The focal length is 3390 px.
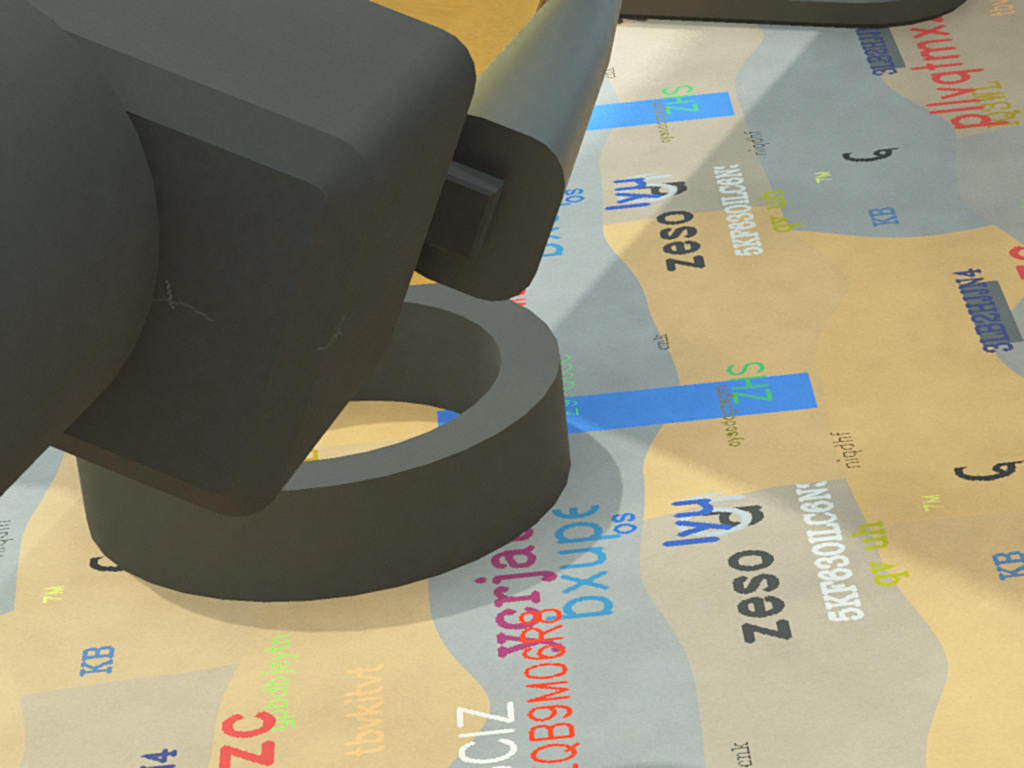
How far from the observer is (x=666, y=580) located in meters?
0.64

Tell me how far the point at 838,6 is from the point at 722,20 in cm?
3.4

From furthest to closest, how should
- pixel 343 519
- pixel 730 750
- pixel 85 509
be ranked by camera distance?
pixel 85 509 → pixel 343 519 → pixel 730 750

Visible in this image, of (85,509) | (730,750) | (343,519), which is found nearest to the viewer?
(730,750)

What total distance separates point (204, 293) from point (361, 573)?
290 mm

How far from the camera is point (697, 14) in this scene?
923mm

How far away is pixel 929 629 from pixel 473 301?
0.14 m

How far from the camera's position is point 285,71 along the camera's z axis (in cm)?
36.9

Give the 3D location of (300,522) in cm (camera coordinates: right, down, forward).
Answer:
(-4.0, 2.6, 64.2)

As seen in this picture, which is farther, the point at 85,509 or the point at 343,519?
the point at 85,509

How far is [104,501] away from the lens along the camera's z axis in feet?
2.18

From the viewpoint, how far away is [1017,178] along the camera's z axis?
805 millimetres

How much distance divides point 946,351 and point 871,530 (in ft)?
0.27

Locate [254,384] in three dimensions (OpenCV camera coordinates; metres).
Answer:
(-0.028, 0.000, 0.364)

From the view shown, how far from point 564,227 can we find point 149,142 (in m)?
0.45

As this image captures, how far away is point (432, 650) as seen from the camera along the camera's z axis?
0.63 m

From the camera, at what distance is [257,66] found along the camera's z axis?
1.207 feet

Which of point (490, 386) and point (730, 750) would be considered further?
point (490, 386)

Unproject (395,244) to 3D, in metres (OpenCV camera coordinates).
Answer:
(-0.013, -0.016, 0.386)

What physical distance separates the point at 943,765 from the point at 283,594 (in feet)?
0.46

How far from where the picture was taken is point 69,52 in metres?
0.35

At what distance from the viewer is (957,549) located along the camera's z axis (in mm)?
643
